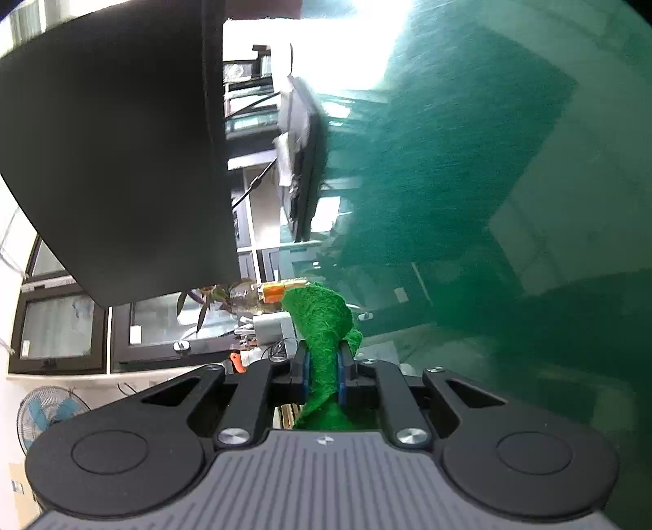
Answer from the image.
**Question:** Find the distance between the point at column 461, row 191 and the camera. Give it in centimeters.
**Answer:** I'd say 12.1cm.

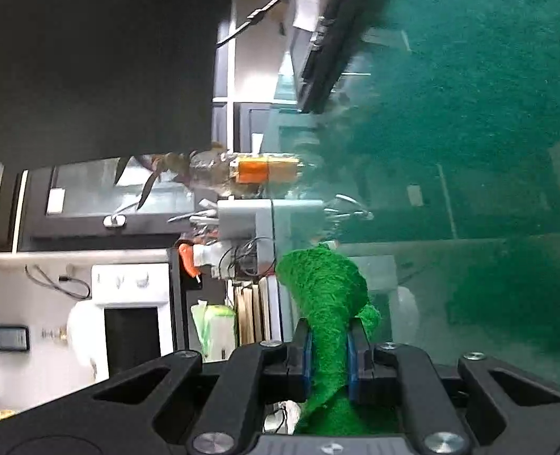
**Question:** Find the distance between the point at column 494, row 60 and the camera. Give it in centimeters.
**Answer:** I'd say 12.9cm.

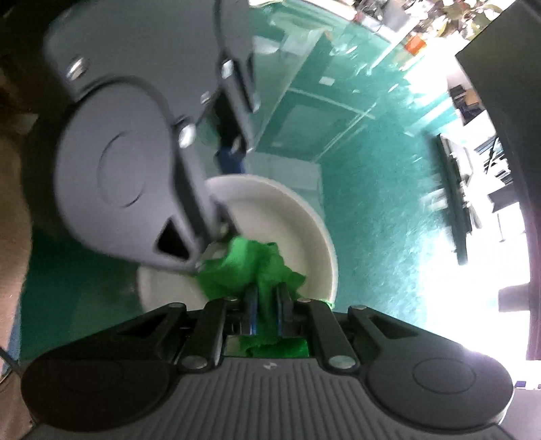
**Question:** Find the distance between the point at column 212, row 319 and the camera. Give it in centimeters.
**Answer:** I'd say 8.0cm.

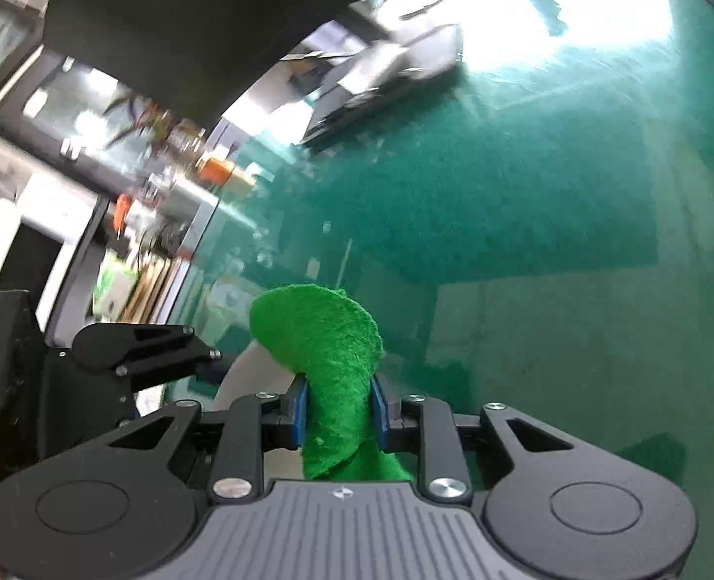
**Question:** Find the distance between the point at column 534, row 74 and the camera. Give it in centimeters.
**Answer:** I'd say 21.8cm.

